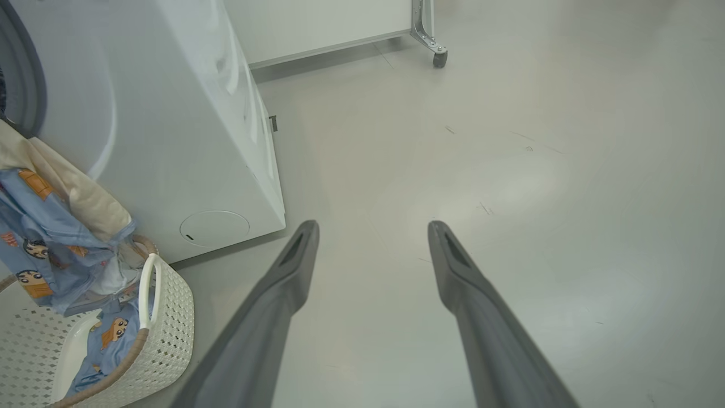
depth of the spot at pixel (152, 55): 27.3 centimetres
the spot at pixel (177, 101) camera distance: 31.1 centimetres
the spot at pixel (583, 147) rearward offset from the spot at pixel (363, 349): 21.4 centimetres
depth reading for the spot at pixel (169, 338): 38.5 centimetres
greater camera distance (the spot at pixel (609, 371), the spot at pixel (311, 90)): The spot at pixel (311, 90)
